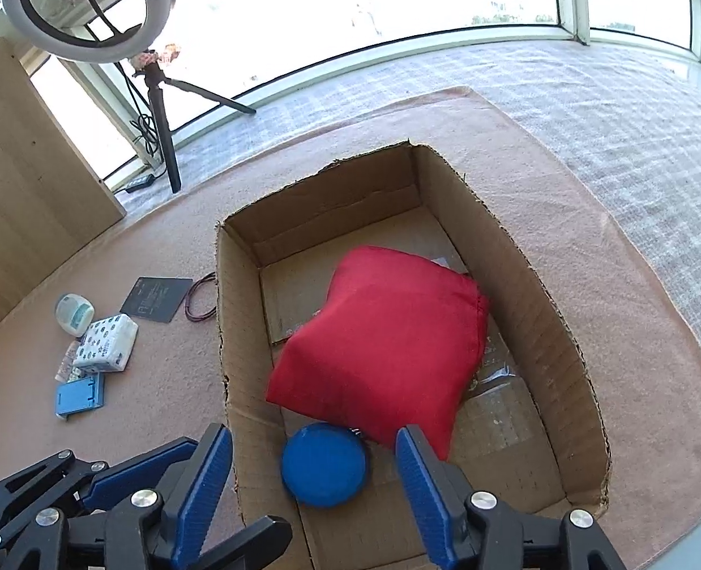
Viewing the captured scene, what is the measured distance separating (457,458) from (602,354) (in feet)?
0.40

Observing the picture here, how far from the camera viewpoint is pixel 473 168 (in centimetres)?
30.9

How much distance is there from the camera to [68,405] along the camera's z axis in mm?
266

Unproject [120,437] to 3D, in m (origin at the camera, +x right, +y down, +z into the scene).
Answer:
(-0.205, 0.131, 0.242)

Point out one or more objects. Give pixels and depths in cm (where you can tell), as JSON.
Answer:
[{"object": "blue disc", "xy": [324, 471], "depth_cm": 17.0}, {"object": "pink-covered worktop", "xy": [175, 400], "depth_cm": 24.9}, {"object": "cardboard box", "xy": [537, 310], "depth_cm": 16.4}, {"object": "red cushion", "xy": [381, 340], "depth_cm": 17.7}, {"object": "tripod", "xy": [84, 1]}]

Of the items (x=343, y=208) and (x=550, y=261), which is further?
(x=343, y=208)

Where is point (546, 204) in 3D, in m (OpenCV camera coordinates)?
(0.170, -0.075, 0.265)

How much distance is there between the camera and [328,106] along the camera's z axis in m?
0.46

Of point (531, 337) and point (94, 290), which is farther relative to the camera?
point (94, 290)

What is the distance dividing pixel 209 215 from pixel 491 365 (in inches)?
13.05

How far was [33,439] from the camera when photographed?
0.27m

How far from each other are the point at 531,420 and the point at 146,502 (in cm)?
19.3

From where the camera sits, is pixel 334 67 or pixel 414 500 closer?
pixel 414 500

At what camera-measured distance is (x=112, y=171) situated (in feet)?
1.80

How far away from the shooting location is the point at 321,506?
0.17 meters

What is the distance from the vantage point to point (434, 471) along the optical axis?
0.08 metres

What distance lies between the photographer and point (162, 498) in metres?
0.06

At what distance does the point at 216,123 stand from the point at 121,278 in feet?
1.05
